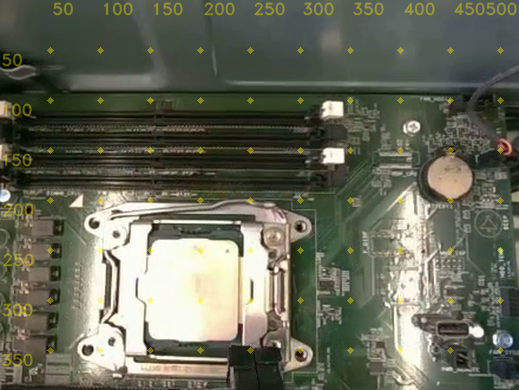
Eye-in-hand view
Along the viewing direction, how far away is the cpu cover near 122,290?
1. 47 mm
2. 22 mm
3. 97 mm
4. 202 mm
4. 202 mm
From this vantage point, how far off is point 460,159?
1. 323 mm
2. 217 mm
2. 217 mm
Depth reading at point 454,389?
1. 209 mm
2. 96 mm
1. 209 mm
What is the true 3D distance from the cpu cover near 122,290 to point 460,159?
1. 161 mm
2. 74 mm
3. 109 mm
1. 161 mm
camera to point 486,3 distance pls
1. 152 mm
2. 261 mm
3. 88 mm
1. 152 mm
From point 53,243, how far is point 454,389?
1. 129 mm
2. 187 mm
2. 187 mm
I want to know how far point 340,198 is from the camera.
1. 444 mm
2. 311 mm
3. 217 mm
3. 217 mm
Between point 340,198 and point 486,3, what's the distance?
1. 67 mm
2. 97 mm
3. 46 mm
2. 97 mm
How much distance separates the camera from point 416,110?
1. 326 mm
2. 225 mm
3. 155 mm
2. 225 mm
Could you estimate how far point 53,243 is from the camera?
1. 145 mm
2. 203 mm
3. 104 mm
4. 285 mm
2. 203 mm
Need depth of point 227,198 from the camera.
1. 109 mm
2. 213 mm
2. 213 mm
